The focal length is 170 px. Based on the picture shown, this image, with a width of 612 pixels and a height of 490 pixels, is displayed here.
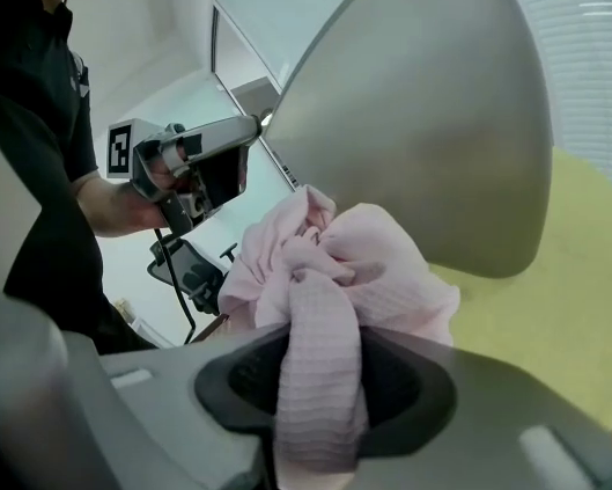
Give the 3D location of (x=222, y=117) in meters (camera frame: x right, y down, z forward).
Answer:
(-0.976, -1.410, 1.630)

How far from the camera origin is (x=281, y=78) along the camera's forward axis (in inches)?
32.28

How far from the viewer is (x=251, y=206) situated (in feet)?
6.464

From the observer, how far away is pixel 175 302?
72.17 inches

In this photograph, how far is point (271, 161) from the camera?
6.340 feet

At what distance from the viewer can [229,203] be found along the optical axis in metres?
1.871

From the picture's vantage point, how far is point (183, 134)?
0.153m

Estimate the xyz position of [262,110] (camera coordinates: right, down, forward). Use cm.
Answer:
(-64.1, -180.1, 199.9)

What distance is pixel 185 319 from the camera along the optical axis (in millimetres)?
1906

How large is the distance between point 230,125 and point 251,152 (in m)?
1.995

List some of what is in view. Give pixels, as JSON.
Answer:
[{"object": "pink garment", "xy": [339, 279]}]

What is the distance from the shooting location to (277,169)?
6.496 feet

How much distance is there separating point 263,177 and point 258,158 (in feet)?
0.772

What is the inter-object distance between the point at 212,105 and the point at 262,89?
79.8cm
